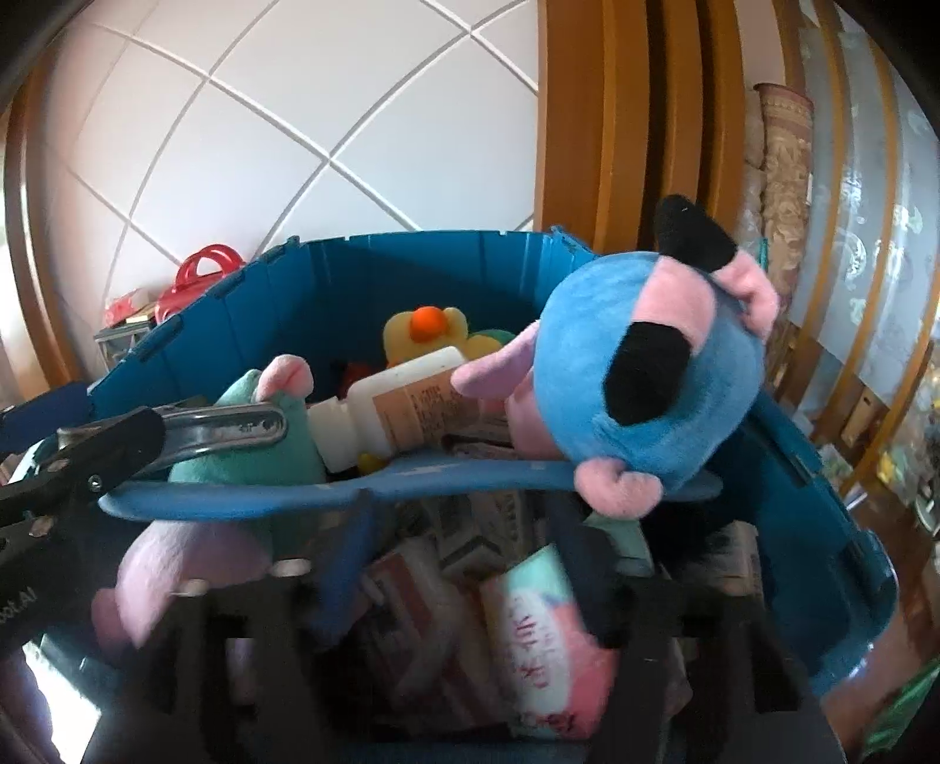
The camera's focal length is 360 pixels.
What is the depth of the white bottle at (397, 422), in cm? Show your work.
True span ≈ 4.9 cm
Edges: (379, 373), (408, 450)
Apparent span = √((408 - 379)² + (450 - 373)²) = 82 px
Distance = focal length · true span / apparent span = 360 · 4.9 / 82 = 21.5 cm
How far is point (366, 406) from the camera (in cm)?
20.1
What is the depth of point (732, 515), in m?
0.13
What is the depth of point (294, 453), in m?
0.17
